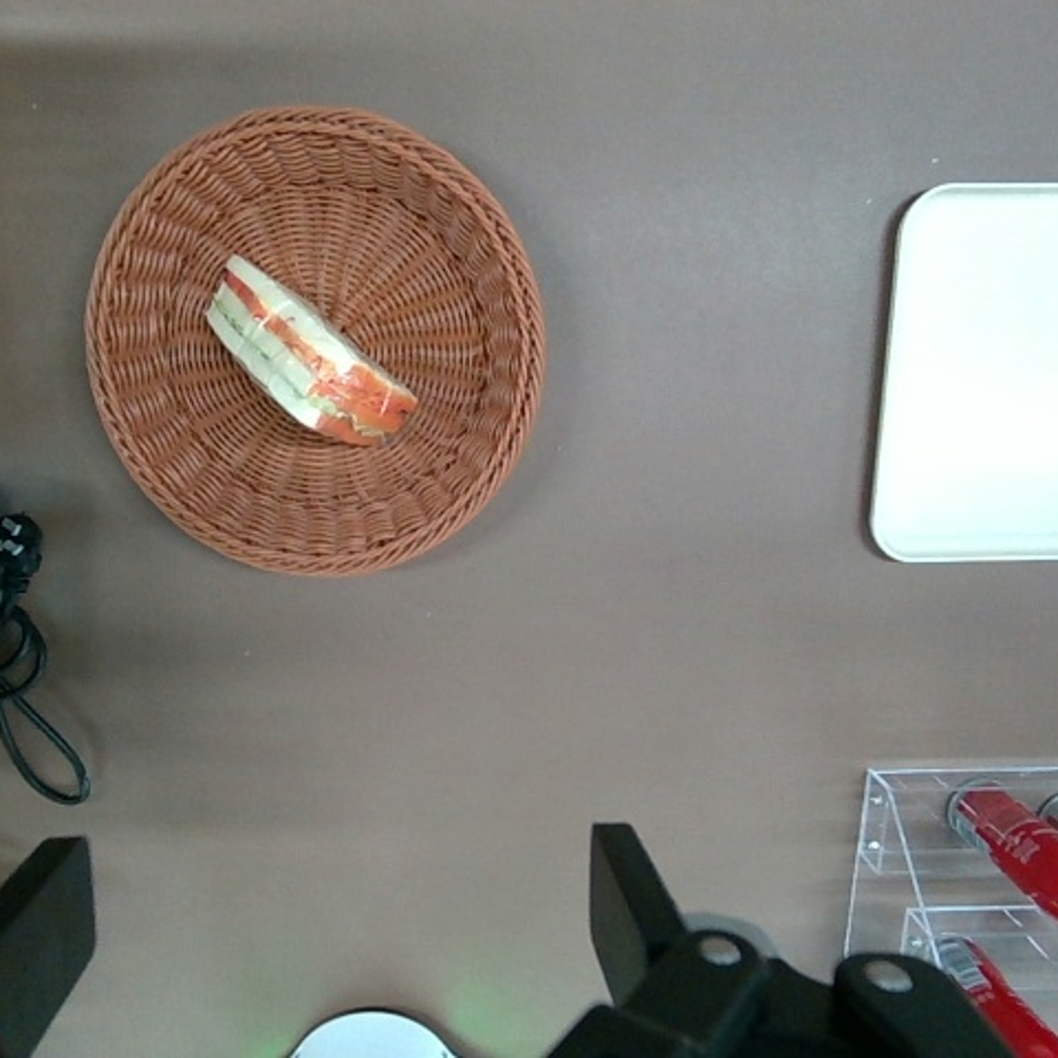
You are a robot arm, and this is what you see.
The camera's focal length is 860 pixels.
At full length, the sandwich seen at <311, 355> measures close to 6 inches.
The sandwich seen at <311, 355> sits 19 inches from the camera.
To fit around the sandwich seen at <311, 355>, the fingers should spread 2 inches.
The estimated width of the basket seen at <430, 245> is 12 inches.
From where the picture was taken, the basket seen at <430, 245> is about 23 inches away.
